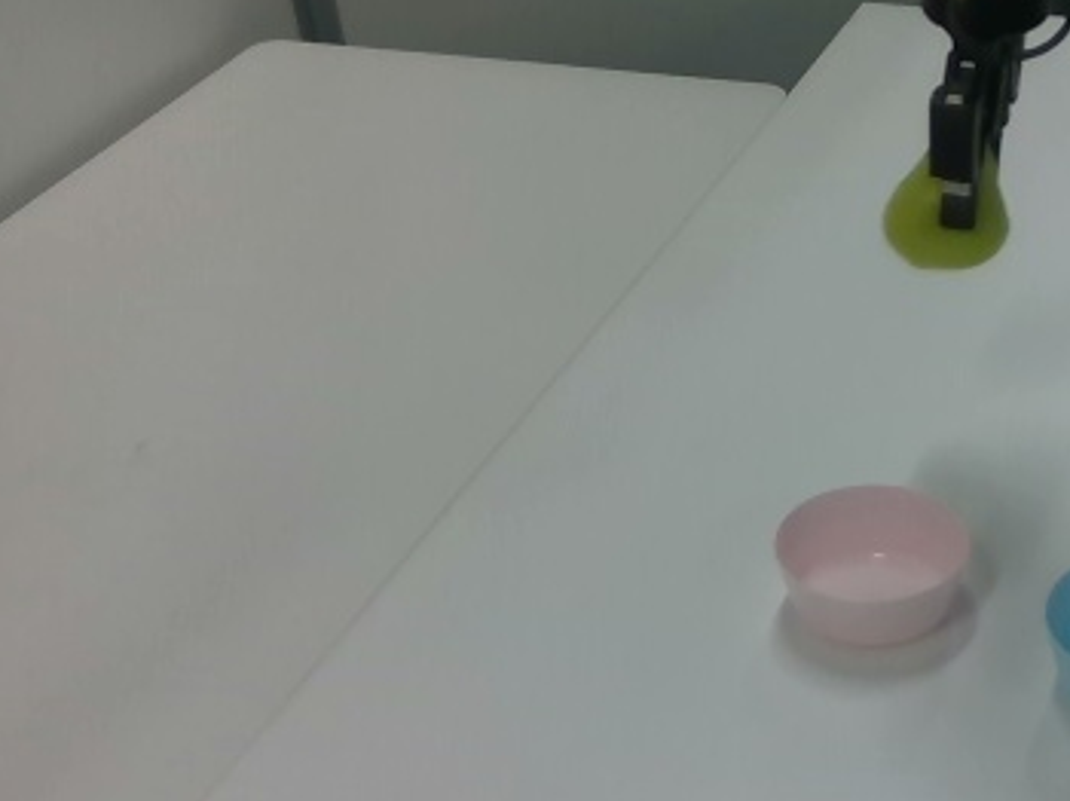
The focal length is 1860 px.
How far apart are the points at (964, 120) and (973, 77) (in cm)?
2.8
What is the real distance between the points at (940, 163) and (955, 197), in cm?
3.3
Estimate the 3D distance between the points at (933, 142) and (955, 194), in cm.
5.2
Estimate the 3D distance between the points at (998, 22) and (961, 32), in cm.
2.1
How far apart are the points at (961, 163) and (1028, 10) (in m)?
0.094
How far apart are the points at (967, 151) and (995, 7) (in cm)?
8.0
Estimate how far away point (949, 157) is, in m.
1.090
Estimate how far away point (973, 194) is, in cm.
111.2
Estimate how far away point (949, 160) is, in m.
1.083
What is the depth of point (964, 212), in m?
1.115
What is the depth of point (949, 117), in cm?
104.7
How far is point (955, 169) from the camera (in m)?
1.079
